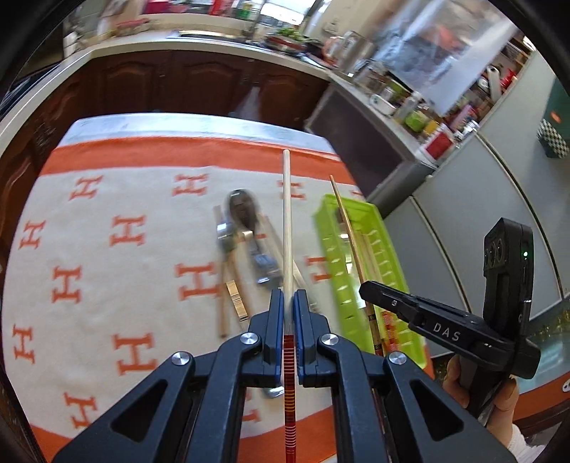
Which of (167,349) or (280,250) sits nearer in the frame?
(167,349)

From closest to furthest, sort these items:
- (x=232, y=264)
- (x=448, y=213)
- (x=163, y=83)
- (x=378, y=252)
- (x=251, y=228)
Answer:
(x=232, y=264) → (x=251, y=228) → (x=378, y=252) → (x=448, y=213) → (x=163, y=83)

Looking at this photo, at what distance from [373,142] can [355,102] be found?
198 mm

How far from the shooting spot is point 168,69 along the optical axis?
0.563m

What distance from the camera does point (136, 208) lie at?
0.242 m

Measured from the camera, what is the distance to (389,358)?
0.065 metres

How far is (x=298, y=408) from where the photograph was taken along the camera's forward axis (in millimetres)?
196

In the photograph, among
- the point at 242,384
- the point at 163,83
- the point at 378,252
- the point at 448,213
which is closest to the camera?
the point at 242,384

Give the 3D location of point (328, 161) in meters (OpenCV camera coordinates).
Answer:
(0.108, -0.191, 0.493)

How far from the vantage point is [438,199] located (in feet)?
1.831

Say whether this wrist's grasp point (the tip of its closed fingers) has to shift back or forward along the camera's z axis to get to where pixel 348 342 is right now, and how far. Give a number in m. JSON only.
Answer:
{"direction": "back", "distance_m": 0.053}

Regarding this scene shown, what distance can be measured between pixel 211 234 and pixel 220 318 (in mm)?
108

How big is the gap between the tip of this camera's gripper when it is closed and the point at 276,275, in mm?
133

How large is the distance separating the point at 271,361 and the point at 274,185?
32.9 cm

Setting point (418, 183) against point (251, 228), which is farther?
point (418, 183)

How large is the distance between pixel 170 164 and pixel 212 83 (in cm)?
68.9

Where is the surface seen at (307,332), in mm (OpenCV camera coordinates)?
(10, 37, 85)

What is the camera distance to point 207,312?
0.220 m

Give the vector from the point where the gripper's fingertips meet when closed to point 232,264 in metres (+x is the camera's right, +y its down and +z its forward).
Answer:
(-0.062, -0.007, 0.131)

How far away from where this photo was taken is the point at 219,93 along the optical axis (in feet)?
2.519

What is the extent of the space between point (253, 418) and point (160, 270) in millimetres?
192

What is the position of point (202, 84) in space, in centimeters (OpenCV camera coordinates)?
(-33.8, -65.6, 69.8)

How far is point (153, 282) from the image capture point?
21.0 centimetres

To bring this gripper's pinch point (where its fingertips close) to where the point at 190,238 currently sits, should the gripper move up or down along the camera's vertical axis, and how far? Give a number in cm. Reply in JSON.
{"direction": "up", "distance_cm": 3.9}

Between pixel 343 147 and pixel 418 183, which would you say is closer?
pixel 418 183

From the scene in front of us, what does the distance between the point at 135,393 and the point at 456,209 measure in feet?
2.449

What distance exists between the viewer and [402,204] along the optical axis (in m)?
0.680
